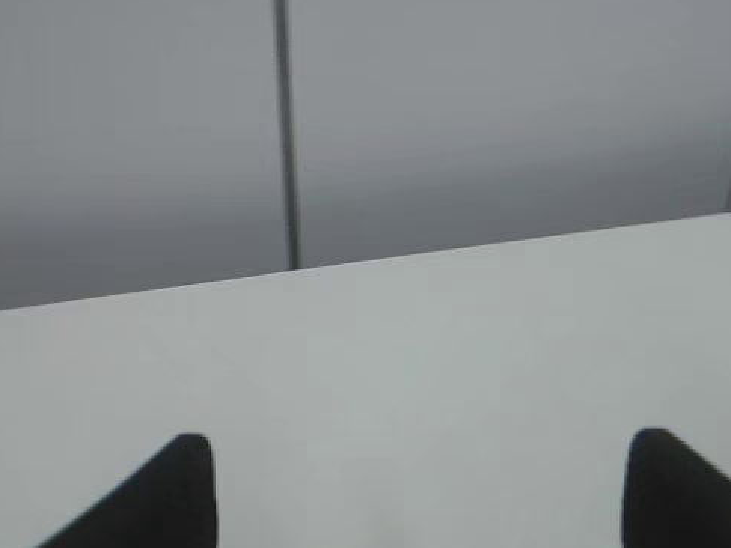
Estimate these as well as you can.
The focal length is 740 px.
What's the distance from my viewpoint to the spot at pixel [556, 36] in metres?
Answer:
0.549
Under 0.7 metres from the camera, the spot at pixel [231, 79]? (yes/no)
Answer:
Yes.
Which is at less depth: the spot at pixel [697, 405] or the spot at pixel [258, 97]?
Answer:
spot at pixel [697, 405]
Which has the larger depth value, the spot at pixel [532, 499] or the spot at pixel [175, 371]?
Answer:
spot at pixel [175, 371]
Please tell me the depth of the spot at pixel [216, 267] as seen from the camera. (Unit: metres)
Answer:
0.605
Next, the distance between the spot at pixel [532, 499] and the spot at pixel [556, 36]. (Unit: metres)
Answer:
0.361
